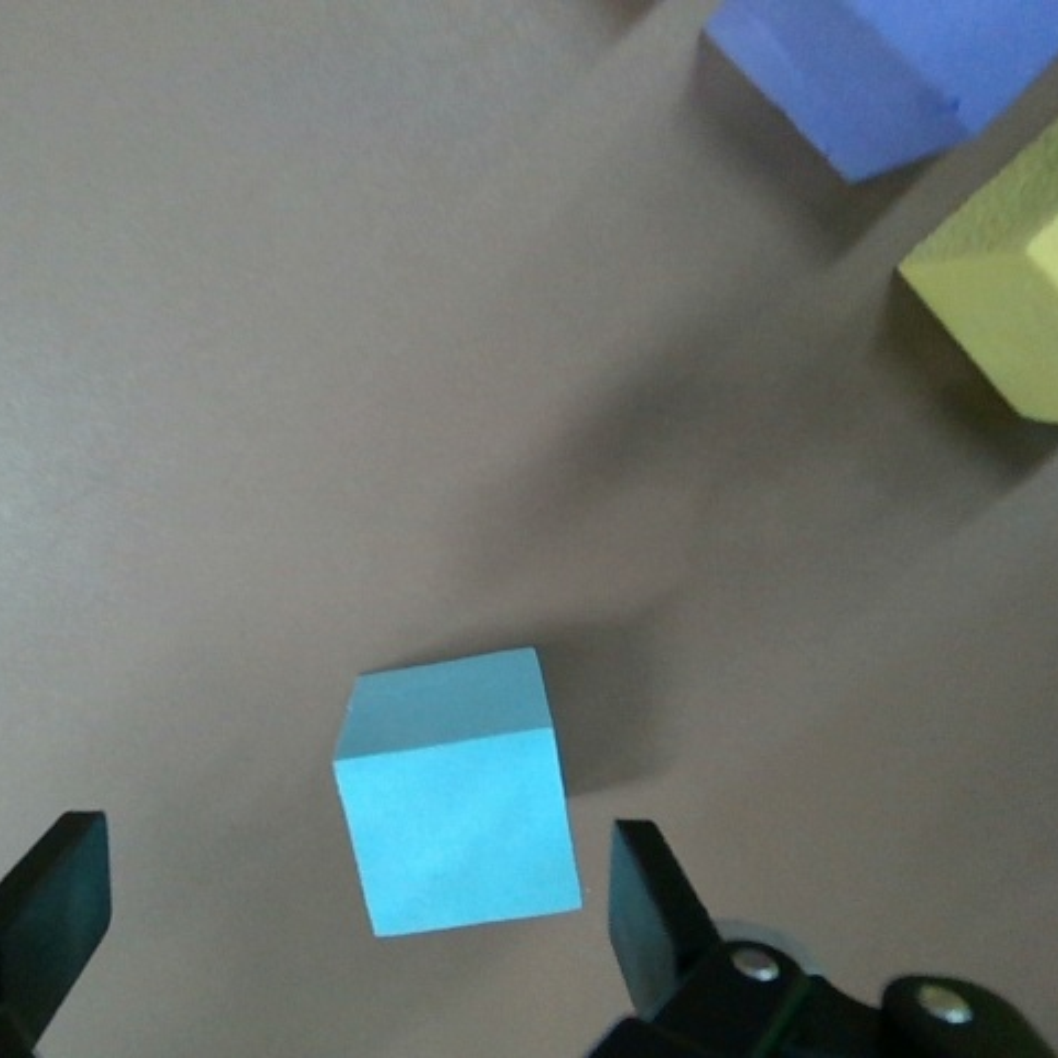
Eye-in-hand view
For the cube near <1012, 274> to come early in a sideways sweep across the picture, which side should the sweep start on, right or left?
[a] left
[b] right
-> [b]
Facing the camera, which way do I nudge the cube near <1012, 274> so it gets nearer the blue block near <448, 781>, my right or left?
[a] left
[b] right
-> [b]
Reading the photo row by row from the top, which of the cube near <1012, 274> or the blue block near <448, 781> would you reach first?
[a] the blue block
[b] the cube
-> [b]
